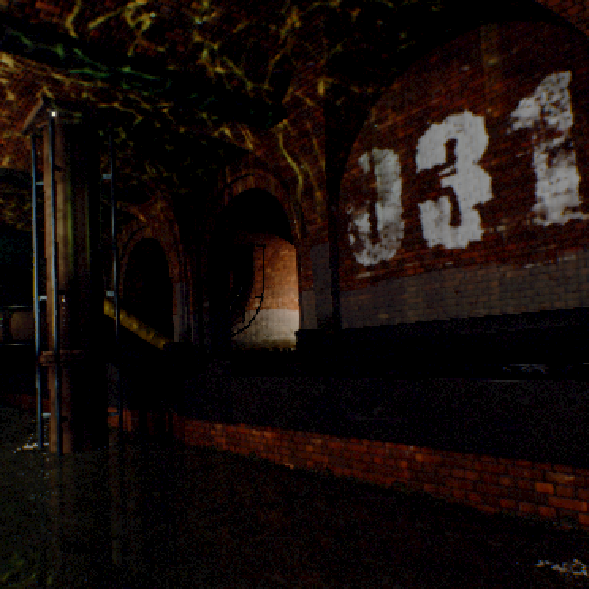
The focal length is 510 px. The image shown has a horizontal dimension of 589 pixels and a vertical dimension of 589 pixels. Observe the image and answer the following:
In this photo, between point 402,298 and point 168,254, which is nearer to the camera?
point 402,298

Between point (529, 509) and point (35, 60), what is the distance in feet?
24.9

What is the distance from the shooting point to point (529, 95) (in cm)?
707

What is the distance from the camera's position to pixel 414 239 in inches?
323

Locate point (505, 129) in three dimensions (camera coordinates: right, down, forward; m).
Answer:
(2.76, -2.17, 7.26)

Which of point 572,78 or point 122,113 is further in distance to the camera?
point 122,113

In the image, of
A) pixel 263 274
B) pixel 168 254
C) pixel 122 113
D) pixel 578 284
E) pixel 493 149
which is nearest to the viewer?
pixel 578 284

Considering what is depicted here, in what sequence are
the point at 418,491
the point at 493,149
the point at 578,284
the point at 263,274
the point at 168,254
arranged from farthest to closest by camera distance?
the point at 263,274
the point at 168,254
the point at 493,149
the point at 578,284
the point at 418,491

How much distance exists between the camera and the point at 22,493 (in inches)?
653

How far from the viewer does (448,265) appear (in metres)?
7.76

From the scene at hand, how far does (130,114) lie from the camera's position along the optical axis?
358 inches

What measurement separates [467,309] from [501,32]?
3749 millimetres

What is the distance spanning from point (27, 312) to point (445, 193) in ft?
38.2

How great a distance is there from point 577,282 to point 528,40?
321 centimetres

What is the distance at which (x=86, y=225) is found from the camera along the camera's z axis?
8.63 metres

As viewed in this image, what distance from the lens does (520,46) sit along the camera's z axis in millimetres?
7192

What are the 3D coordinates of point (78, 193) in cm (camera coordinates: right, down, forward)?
(-383, -174, 864)

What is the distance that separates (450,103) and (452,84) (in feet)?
0.88

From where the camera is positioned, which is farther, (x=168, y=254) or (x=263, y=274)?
(x=263, y=274)

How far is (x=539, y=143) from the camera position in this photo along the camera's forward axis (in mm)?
6947

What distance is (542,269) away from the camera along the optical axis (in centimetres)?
682

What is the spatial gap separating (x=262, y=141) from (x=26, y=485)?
14.5 meters

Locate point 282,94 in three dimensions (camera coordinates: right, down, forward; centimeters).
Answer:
(-25, -321, 842)
